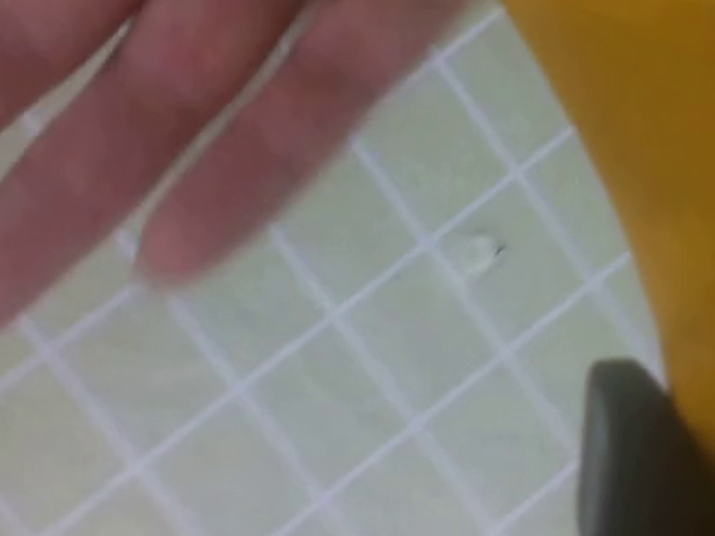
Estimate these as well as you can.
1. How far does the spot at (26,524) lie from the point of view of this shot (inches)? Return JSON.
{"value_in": 14.4}
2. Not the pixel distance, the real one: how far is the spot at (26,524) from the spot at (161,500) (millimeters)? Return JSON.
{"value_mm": 42}
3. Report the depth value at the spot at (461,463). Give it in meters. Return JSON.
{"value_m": 0.395}
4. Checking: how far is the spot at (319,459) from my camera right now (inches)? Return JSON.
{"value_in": 15.1}
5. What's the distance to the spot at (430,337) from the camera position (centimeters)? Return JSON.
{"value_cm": 38.9}
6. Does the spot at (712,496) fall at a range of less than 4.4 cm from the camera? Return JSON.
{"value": false}
